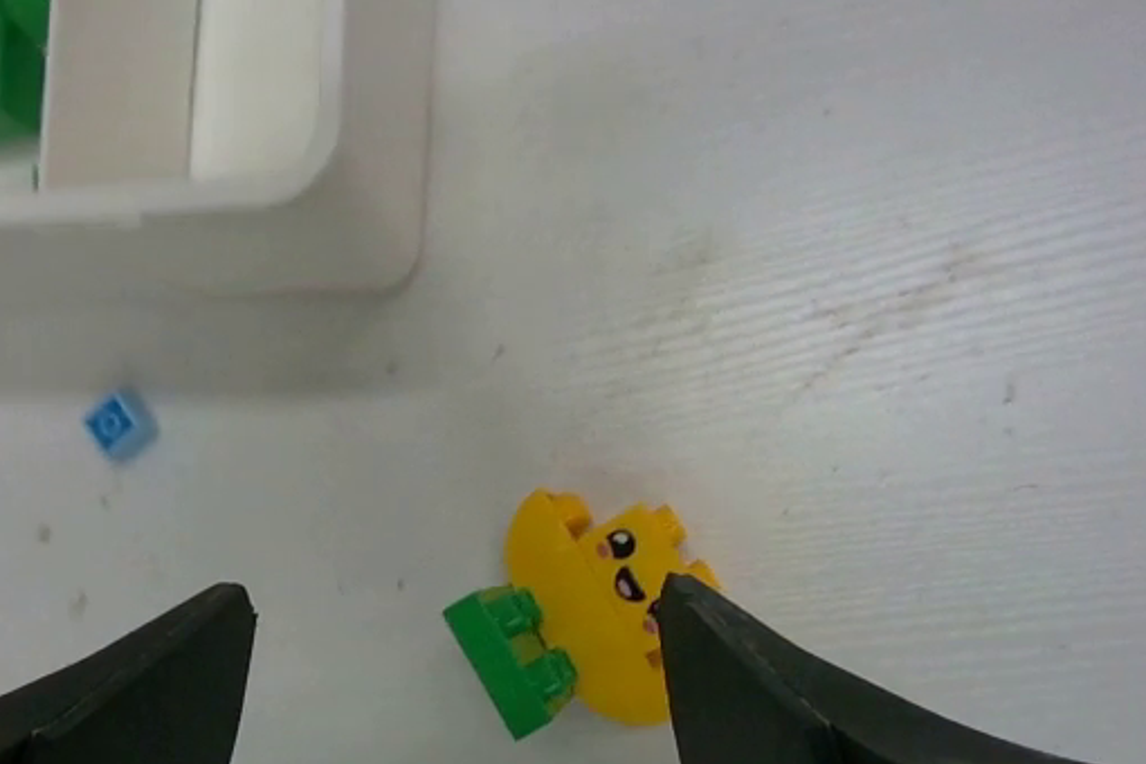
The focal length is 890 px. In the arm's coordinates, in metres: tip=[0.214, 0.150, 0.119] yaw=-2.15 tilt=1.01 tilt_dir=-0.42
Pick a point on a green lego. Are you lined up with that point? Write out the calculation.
Green lego: pixel (529, 679)
Going straight down, the gripper lands at: (512, 596)
Gap right in the image ≈ 0.004 m
Gap up in the image ≈ -0.018 m
Image right, in the arm's axes = (cos(yaw), sin(yaw)) = (cos(-2.15), sin(-2.15)) = (-0.547, -0.837)
Image up, in the arm's axes = (-sin(yaw), cos(yaw)) = (0.837, -0.547)
Move = gap right × image right + gap up × image up = 0.004 × (-0.547, -0.837) + (-0.018) × (0.837, -0.547) = (-0.017, 0.006) m
Target = tip + move = (0.214, 0.150) + (-0.017, 0.006) = (0.197, 0.156) m
Distance to move = √((-0.017)² + 0.006²) = 0.018 m
Lined up (within 0.02 m)? 0.018 < 0.02, so yes
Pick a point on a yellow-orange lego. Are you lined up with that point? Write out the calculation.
Yellow-orange lego: pixel (594, 578)
Going straight down, the gripper lands at: (512, 596)
Gap right in the image ≈ 0.014 m
Gap up in the image ≈ 0.003 m
Image right, in the arm's axes = (cos(yaw), sin(yaw)) = (cos(-2.15), sin(-2.15)) = (-0.547, -0.837)
Image up, in the arm's axes = (-sin(yaw), cos(yaw)) = (0.837, -0.547)
Move = gap right × image right + gap up × image up = 0.014 × (-0.547, -0.837) + 0.003 × (0.837, -0.547) = (-0.005, -0.013) m
Target = tip + move = (0.214, 0.150) + (-0.005, -0.013) = (0.209, 0.137) m
Distance to move = √((-0.005)² + (-0.013)²) = 0.014 m
Lined up (within 0.02 m)? 0.014 < 0.02, so yes
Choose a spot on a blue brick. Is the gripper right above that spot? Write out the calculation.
Blue brick: pixel (124, 428)
Going straight down, the gripper lands at: (512, 596)
Gap right in the image ≈ -0.132 m
Gap up in the image ≈ 0.052 m
Image right, in the arm's axes = (cos(yaw), sin(yaw)) = (cos(-2.15), sin(-2.15)) = (-0.547, -0.837)
Image up, in the arm's axes = (-sin(yaw), cos(yaw)) = (0.837, -0.547)
Move = gap right × image right + gap up × image up = -0.132 × (-0.547, -0.837) + 0.052 × (0.837, -0.547) = (0.116, 0.082) m
Target = tip + move = (0.214, 0.150) + (0.116, 0.082) = (0.330, 0.232) m
Distance to move = √(0.116² + 0.082²) = 0.142 m
Lined up (within 0.02 m)? 0.142 ≥ 0.02, so no
